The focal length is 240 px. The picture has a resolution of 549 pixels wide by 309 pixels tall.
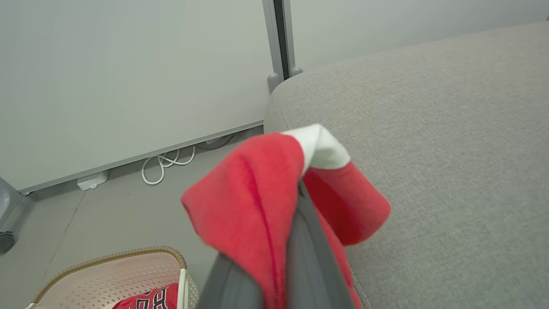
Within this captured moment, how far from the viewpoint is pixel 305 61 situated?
2.493ft

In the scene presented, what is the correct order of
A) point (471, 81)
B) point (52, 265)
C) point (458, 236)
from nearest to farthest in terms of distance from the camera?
point (458, 236)
point (471, 81)
point (52, 265)

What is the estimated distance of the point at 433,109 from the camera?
299 millimetres

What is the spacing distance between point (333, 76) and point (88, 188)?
0.921 m

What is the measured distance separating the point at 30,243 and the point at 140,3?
784 millimetres

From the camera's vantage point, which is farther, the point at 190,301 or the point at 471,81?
the point at 190,301

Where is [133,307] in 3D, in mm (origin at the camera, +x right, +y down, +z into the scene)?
(-264, 287, 445)

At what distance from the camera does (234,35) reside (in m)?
0.656

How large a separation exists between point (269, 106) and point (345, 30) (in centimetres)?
43.2

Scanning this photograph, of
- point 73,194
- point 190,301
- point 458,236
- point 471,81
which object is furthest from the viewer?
point 73,194

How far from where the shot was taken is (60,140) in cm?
71.7

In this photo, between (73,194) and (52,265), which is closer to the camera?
(52,265)

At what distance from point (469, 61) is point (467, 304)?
1.238ft

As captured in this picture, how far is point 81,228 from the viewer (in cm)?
72.4

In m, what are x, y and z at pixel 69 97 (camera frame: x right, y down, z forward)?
(-0.570, -0.157, 0.646)

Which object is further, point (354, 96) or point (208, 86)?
point (208, 86)

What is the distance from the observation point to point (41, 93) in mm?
622

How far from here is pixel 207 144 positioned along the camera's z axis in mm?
924

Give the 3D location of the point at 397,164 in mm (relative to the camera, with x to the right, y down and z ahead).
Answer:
(130, 10, 252)

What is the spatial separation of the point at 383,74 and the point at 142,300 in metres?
0.603

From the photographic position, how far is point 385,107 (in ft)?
1.057

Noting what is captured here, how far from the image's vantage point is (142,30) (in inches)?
23.35

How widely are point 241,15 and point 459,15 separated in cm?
72.9
